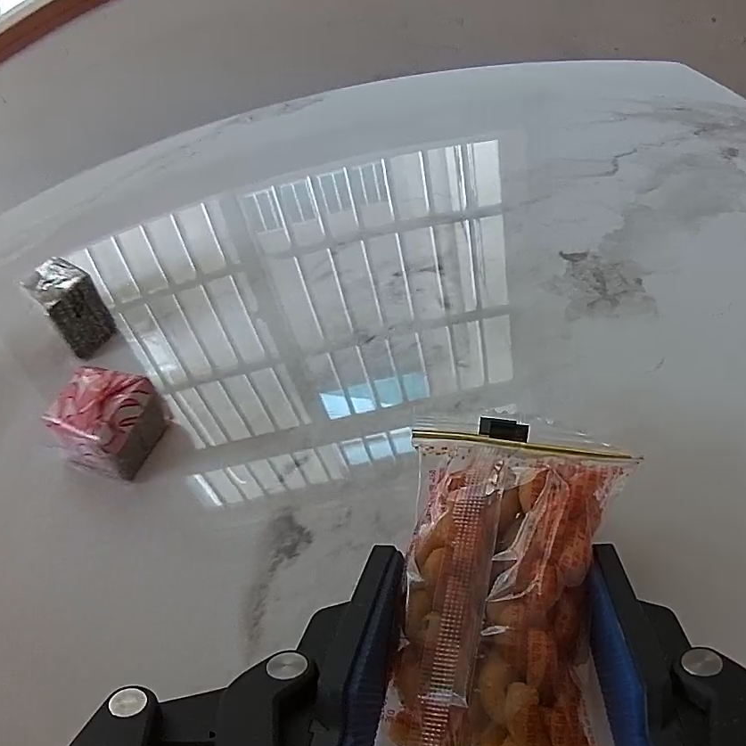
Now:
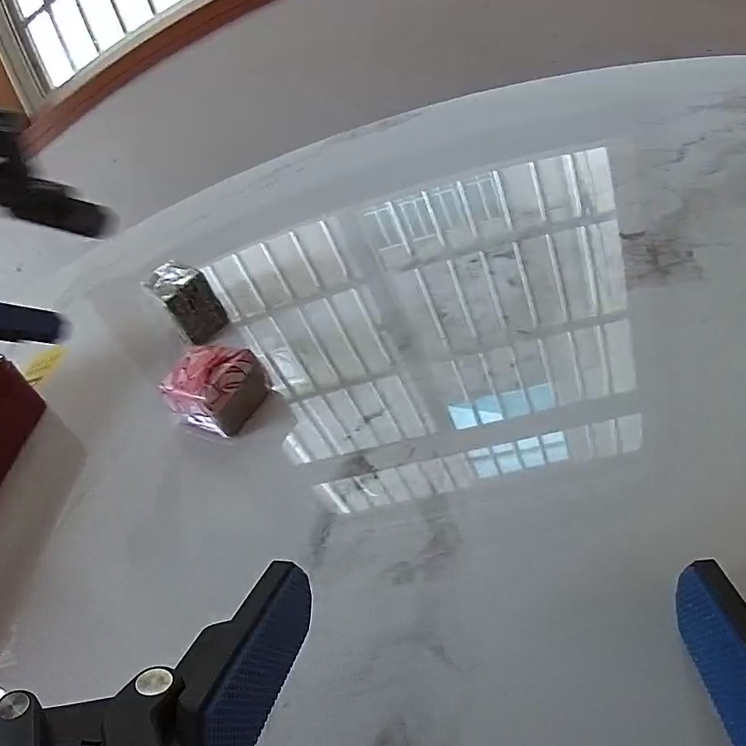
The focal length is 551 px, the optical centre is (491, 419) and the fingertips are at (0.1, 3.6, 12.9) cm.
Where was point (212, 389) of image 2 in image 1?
[106, 428]
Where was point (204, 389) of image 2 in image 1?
[97, 427]
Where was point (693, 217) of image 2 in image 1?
[636, 240]
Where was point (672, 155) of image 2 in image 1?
[604, 167]
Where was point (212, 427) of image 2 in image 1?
[106, 468]
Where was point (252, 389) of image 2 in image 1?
[149, 424]
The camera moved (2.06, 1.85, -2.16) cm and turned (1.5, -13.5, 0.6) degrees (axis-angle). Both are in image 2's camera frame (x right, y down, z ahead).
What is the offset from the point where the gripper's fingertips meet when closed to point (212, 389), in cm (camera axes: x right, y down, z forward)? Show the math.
Match in image 1: (106, 428)
Lens distortion: too large to triangulate
Depth by eye ≈ 19.1 cm
Right of the camera ≈ -10.7 cm
Down from the camera ≈ -1.1 cm
Offset = (right, down, depth) − fingertips = (-10.7, -1.1, 19.1) − (0.1, 3.6, 12.9) = (-10.8, -4.7, 6.2) cm
Would the fingertips close on that exact spot? no
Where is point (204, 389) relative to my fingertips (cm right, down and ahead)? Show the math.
Match in image 1: (97, 427)
Lens distortion: too large to triangulate
Depth by eye ≈ 19.0 cm
Right of the camera ≈ -11.0 cm
Down from the camera ≈ -1.1 cm
Offset = (right, down, depth) − fingertips = (-11.0, -1.1, 19.0) − (0.1, 3.6, 12.9) = (-11.1, -4.7, 6.1) cm
Would the fingertips close on that exact spot? no
